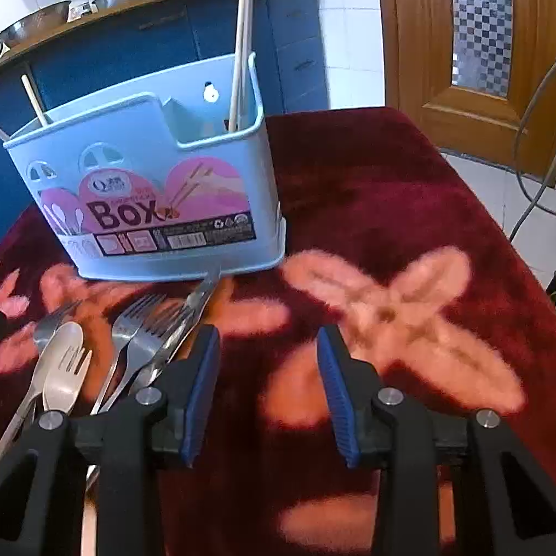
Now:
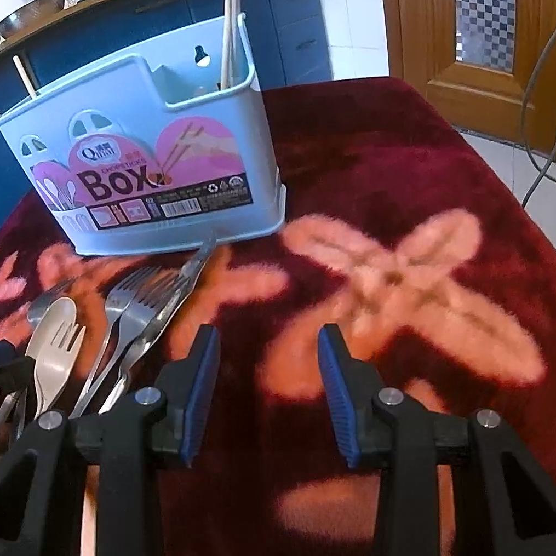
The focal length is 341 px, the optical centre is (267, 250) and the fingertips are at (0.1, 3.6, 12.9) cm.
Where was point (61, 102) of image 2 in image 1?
[73, 133]
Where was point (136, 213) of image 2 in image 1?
[143, 243]
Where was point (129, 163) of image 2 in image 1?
[138, 197]
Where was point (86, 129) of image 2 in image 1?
[97, 161]
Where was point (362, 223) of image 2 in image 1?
[358, 260]
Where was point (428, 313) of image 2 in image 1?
[418, 348]
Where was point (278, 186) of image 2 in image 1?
[278, 220]
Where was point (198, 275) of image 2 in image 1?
[203, 307]
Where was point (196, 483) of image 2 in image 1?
[200, 499]
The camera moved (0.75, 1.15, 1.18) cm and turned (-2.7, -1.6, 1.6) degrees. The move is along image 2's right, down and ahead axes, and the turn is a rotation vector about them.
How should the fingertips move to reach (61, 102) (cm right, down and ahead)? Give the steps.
Match in image 1: (73, 133)
Lens distortion: too large to triangulate
Depth by eye ~ 15.6 cm
Right of the camera ~ -11.8 cm
Down from the camera ~ -8.5 cm
Offset = (right, down, depth) - fingertips = (-11.8, -8.5, 15.6) - (0.1, 3.6, 12.9) = (-11.9, -12.1, 2.7) cm
If I closed now, would that point be between the fingertips? no
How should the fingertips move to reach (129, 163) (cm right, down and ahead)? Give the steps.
Match in image 1: (138, 197)
Lens distortion: too large to triangulate
Depth by eye ~ 18.4 cm
Right of the camera ~ -8.1 cm
Down from the camera ~ -5.1 cm
Offset = (right, down, depth) - fingertips = (-8.1, -5.1, 18.4) - (0.1, 3.6, 12.9) = (-8.2, -8.7, 5.5) cm
If I closed now, would that point be between the fingertips? no
